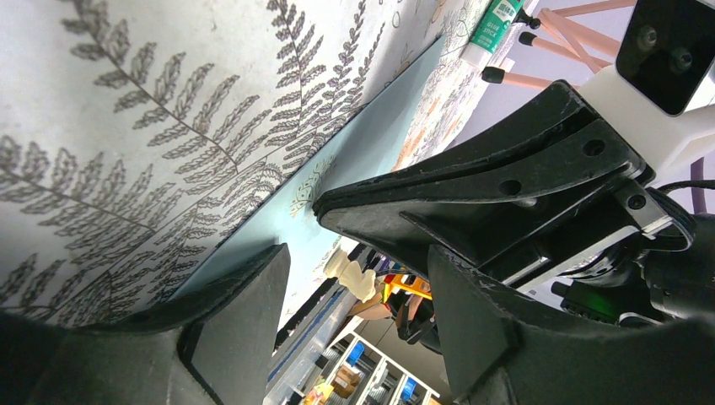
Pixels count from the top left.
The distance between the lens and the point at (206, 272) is 10.8 centimeters.
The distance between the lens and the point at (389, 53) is 13.9 centimeters.
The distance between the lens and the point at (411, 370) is 460.7 centimeters.
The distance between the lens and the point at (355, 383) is 415.2 centimeters.
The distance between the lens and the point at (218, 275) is 11.7 centimeters.
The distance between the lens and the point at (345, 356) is 423.8 centimeters.
